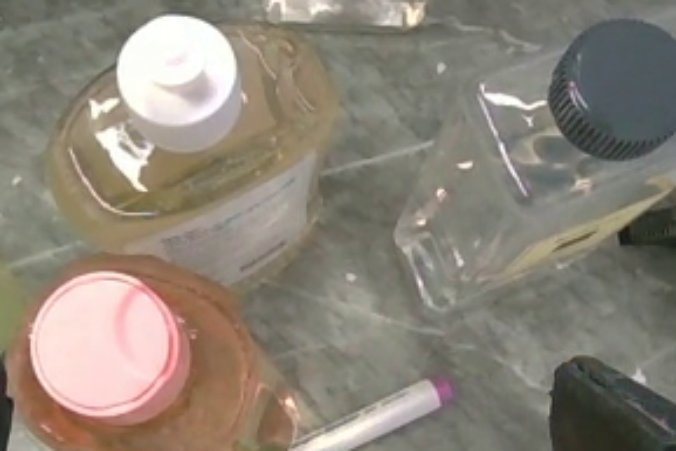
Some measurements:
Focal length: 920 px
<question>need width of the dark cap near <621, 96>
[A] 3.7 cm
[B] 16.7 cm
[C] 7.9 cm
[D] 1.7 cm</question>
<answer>[A]</answer>
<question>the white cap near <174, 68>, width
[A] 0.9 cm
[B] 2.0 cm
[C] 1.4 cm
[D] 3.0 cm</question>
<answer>[D]</answer>
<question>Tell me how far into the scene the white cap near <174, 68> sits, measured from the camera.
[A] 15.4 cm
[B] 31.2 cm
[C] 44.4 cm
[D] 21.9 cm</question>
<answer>[D]</answer>
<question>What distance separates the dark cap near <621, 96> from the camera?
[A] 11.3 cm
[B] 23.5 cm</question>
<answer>[B]</answer>
